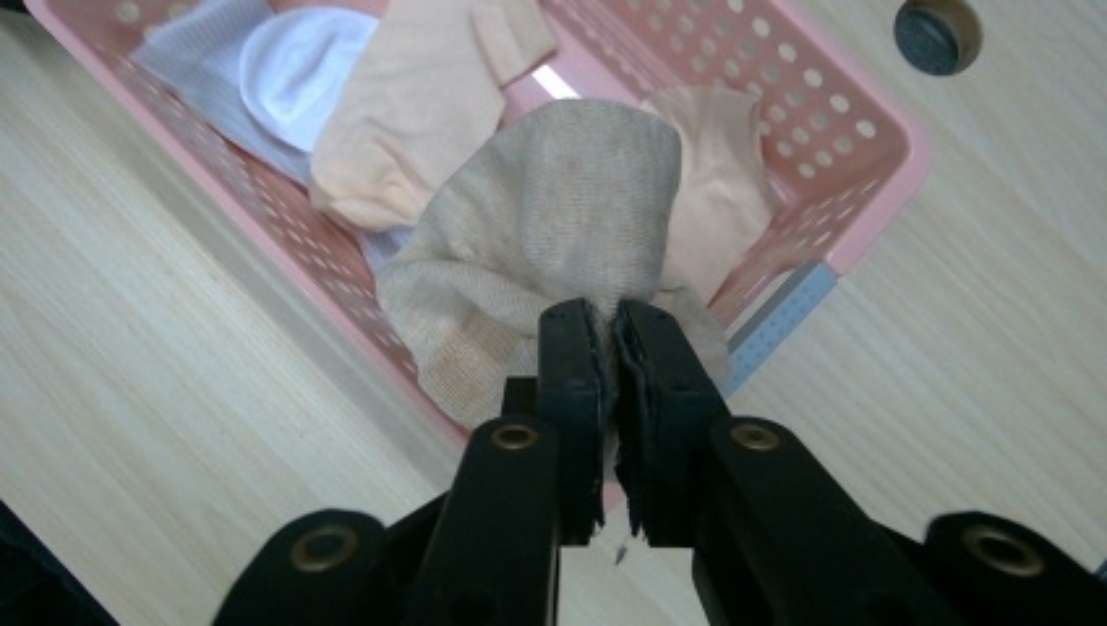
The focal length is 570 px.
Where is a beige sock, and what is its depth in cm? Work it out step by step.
Location: (724, 204)
Edge pixels: (699, 87), (726, 275)
Size in pixels = √((726 - 699)² + (275 - 87)²) = 190 px
Real size ≈ 9.7 cm
Distance = focal length · real size / size in pixels = 570 · 9.7 / 190 = 29.1 cm
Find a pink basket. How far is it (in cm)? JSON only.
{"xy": [847, 152], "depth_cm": 24.7}
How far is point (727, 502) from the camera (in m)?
0.07
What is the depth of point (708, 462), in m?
0.07
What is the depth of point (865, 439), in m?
0.29
